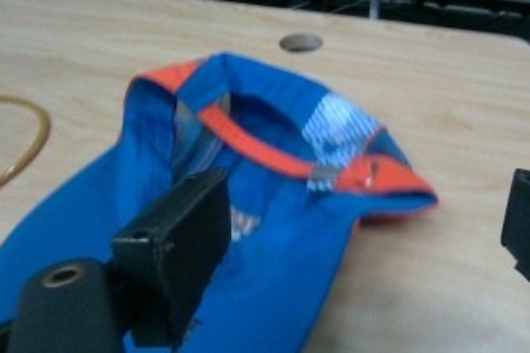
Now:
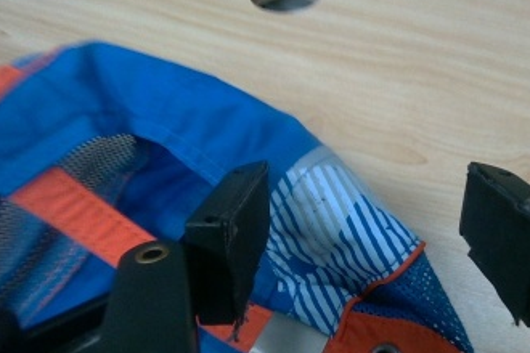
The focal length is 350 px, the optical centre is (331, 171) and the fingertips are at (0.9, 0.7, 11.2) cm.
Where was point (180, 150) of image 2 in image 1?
[267, 97]
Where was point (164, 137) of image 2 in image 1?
[259, 92]
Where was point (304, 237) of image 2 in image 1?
[330, 129]
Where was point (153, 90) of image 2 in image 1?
[254, 72]
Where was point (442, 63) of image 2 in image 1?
[398, 73]
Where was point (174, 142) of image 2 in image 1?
[264, 94]
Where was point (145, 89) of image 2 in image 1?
[250, 71]
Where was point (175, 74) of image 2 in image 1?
[263, 69]
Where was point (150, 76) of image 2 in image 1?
[252, 66]
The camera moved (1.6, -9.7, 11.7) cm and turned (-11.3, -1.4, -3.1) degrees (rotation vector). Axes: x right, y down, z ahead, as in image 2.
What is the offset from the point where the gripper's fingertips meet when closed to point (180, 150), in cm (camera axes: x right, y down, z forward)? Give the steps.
In image 1: (267, 97)
Lens distortion: small
With the camera's turn undone = (267, 97) rotated by (11.3, 1.4, 3.1) degrees = (278, 18)
Disparity in y = 18 - 150 = -132 px
Pixels from centre = 18 - 171 = -153 px
Depth = (focal length * move down - pixels from centre * move ahead) / disparity = (350 * (-9.7) - (-153) * 11.7) / (-132) = (-3395 - (-1790.1)) / (-132) = -1604.9 / (-132) = 12.2 cm
Right of the camera = (x - centre x) * depth / focal length = (180 - 331) * 12.2 / 350 = -5.3 cm
Down from the camera = (y - centre y) * depth / focal length = (150 - 171) * 12.2 / 350 = -0.7 cm
Offset = (right, down, depth) - fingertips = (-5.3, -0.7, 12.2) - (0.9, 0.7, 11.2) = (-6.2, -1.4, 1.0) cm
Between the fingers? no
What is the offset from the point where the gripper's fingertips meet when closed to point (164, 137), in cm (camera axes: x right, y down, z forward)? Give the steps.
In image 1: (259, 92)
Lens distortion: small
With the camera's turn undone = (259, 92) rotated by (11.3, 1.4, 3.1) degrees = (270, 12)
Disparity in y = 12 - 137 = -125 px
Pixels from centre = 12 - 171 = -159 px
Depth = (focal length * move down - pixels from centre * move ahead) / disparity = (350 * (-9.7) - (-159) * 11.7) / (-125) = (-3395 - (-1860.3)) / (-125) = -1534.7 / (-125) = 12.3 cm
Right of the camera = (x - centre x) * depth / focal length = (164 - 331) * 12.3 / 350 = -5.9 cm
Down from the camera = (y - centre y) * depth / focal length = (137 - 171) * 12.3 / 350 = -1.2 cm
Offset = (right, down, depth) - fingertips = (-5.9, -1.2, 12.3) - (0.9, 0.7, 11.2) = (-6.8, -1.9, 1.1) cm
Between the fingers? no
